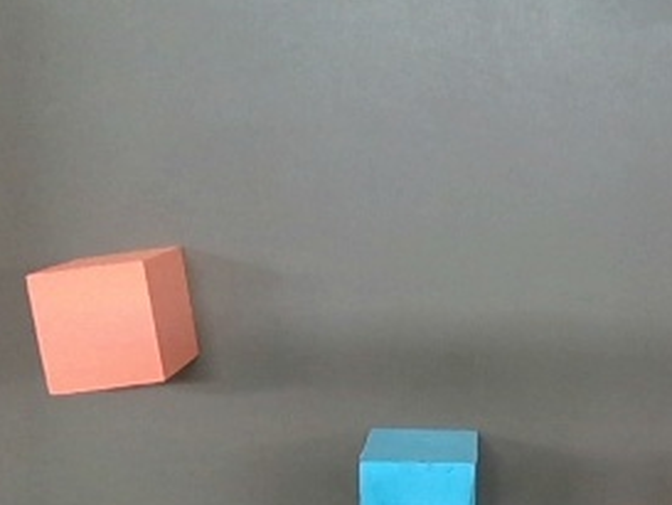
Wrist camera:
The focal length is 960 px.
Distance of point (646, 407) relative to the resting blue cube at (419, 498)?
~0.142 m
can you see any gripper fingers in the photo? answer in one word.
no
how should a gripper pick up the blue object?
grip it gently by two opposite sides
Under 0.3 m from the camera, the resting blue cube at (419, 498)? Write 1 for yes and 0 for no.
0
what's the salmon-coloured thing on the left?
it's a plain cube-shaped block.
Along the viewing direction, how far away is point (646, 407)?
The camera is 0.518 m from point (646, 407).
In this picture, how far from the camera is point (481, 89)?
Depth: 0.512 m.
